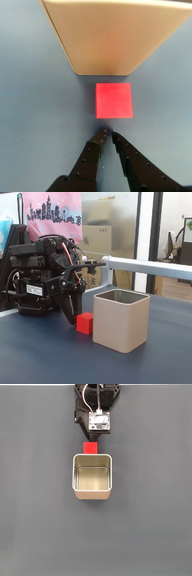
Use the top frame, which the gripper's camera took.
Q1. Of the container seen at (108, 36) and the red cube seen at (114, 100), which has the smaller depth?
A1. The container.

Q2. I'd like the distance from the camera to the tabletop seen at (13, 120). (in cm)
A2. Maybe 12.3 cm.

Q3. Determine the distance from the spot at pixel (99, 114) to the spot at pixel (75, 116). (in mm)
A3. I get 41 mm.

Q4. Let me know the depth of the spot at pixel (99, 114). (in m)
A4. That's 0.098 m.

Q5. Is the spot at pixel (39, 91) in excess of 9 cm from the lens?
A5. yes

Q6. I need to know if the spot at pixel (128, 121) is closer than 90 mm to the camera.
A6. no

